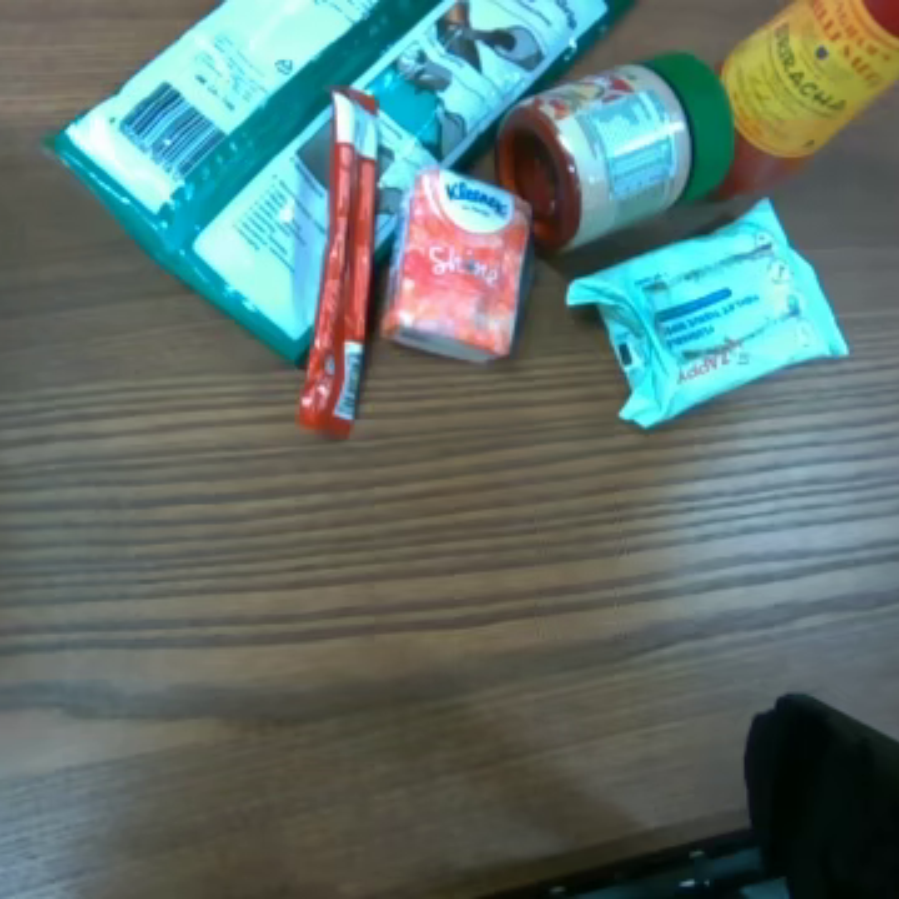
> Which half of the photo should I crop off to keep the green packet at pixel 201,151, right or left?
right
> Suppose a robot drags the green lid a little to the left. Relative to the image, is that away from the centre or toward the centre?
toward the centre
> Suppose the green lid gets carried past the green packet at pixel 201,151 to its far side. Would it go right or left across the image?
left
